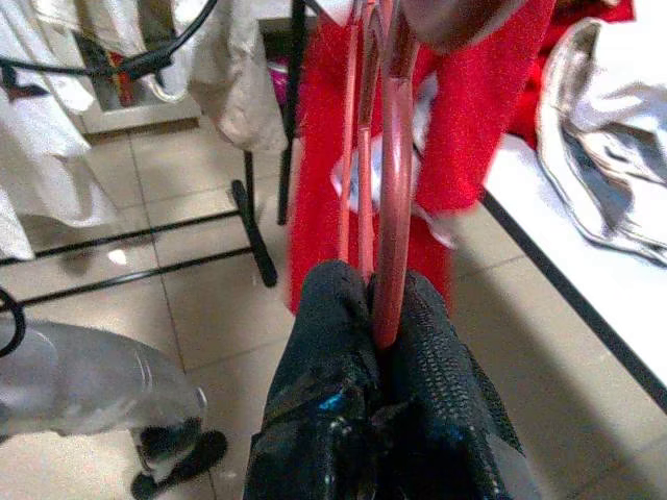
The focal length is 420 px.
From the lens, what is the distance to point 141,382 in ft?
1.491

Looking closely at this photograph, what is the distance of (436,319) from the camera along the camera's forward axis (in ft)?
0.227

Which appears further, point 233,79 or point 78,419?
point 233,79

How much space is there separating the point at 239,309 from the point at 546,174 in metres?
0.777

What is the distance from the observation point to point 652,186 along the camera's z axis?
1.119 feet

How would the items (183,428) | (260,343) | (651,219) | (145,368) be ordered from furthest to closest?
1. (260,343)
2. (183,428)
3. (145,368)
4. (651,219)

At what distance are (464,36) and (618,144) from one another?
39.9 centimetres

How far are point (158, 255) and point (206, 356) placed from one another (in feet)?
1.072

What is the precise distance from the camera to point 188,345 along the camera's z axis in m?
0.942

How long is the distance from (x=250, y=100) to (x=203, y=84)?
9.3 centimetres

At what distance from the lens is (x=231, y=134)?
836mm

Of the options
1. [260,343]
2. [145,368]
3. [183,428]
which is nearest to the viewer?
[145,368]

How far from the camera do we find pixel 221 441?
796 mm

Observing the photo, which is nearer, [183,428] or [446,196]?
[446,196]

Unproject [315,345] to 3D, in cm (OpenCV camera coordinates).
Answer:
(-0.3, 1.5, 6.4)

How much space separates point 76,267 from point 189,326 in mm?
353

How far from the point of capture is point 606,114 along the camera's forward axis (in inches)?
14.15

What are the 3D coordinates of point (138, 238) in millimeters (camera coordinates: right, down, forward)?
(-525, -20, 1124)

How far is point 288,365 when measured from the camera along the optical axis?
0.064m

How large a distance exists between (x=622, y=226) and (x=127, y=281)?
101.1 centimetres

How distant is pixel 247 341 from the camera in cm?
95.8

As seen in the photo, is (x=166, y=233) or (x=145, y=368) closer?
(x=145, y=368)

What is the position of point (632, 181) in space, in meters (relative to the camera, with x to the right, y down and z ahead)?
(0.241, -0.052, 0.341)
